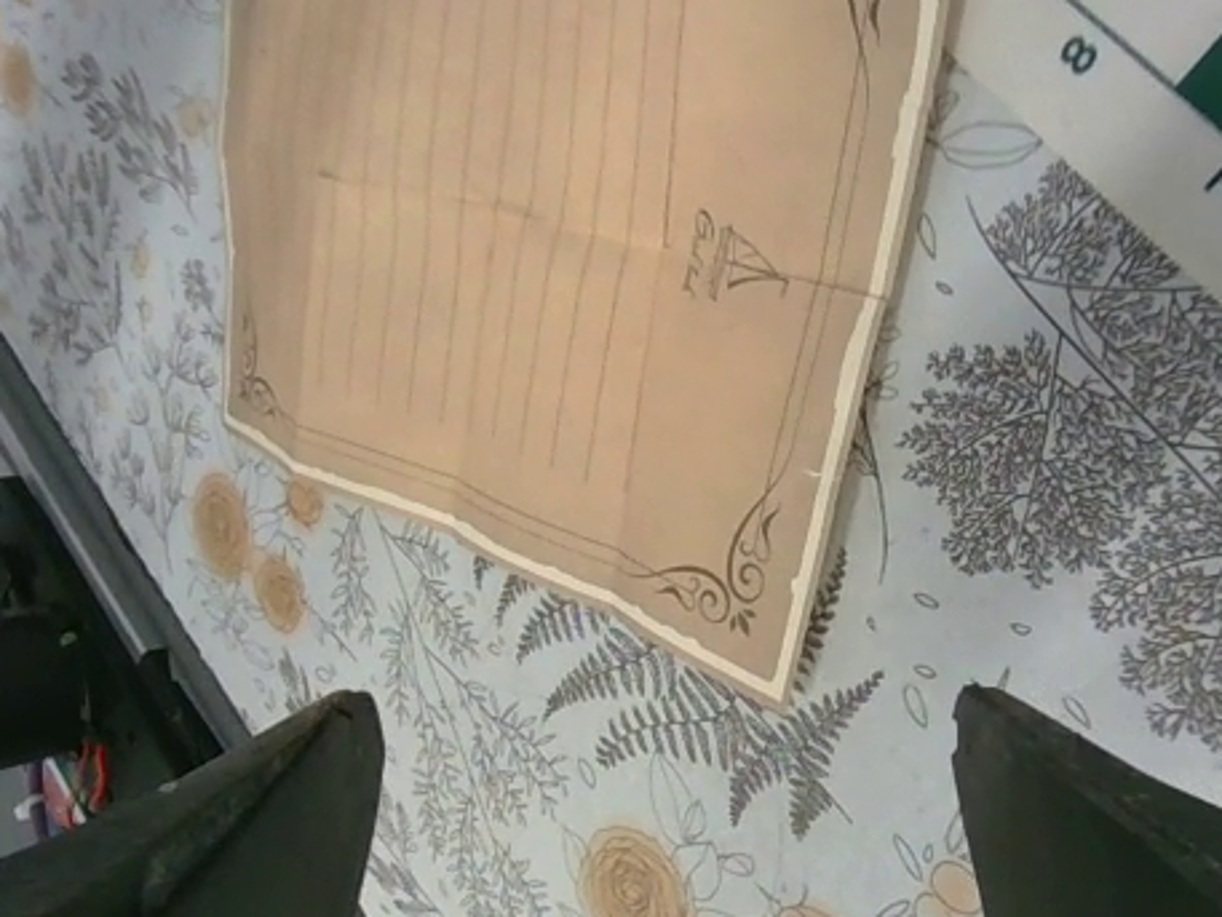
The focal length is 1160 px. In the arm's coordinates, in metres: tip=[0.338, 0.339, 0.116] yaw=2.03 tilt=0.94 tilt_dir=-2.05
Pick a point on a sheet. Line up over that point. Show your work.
Sheet: at (570, 118)
Going straight down, the gripper lands at: (1015, 590)
Error right in the picture: about -0.119 m
Error up in the picture: about 0.108 m
Picture right, in the arm's axes = (cos(yaw), sin(yaw)) = (cos(2.03), sin(2.03)) = (-0.443, 0.896)
Picture up, in the arm's axes = (-sin(yaw), cos(yaw)) = (-0.896, -0.443)
Move = error right * picture right + error up * picture up = -0.119 * (-0.443, 0.896) + 0.108 * (-0.896, -0.443) = (-0.044, -0.154) m
Target = tip + move = (0.338, 0.339) + (-0.044, -0.154) = (0.294, 0.185) m
Distance to move = sqrt((-0.044)^2 + (-0.154)^2) = 0.160 m
Lined up before the move (within 0.02 m)? 0.160 >= 0.02, so no
